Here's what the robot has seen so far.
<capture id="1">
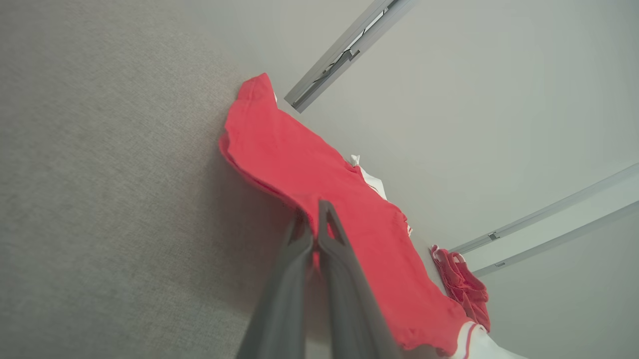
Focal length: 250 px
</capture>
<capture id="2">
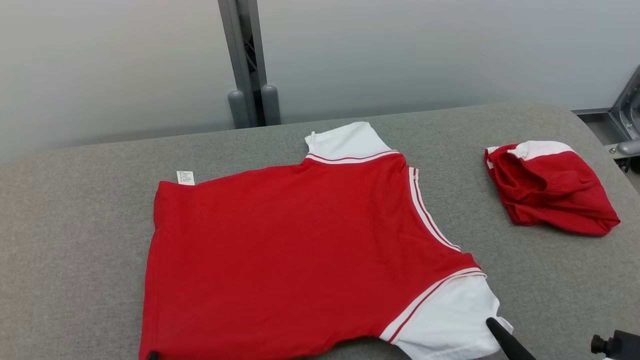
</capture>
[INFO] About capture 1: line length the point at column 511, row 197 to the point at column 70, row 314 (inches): 47.3
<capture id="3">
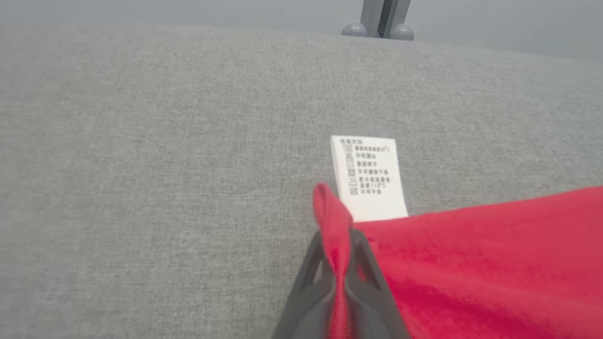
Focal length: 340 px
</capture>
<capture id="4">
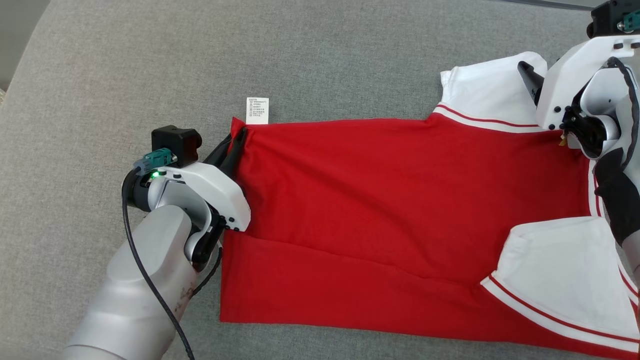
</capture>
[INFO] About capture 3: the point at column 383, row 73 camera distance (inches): 8.5
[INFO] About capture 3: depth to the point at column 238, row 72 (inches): 8.1
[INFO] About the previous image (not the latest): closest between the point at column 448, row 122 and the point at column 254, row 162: point at column 254, row 162
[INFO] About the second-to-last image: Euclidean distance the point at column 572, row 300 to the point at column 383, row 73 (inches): 6.3
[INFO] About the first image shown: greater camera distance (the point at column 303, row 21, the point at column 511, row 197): point at column 511, row 197
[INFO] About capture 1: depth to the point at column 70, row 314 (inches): 4.1
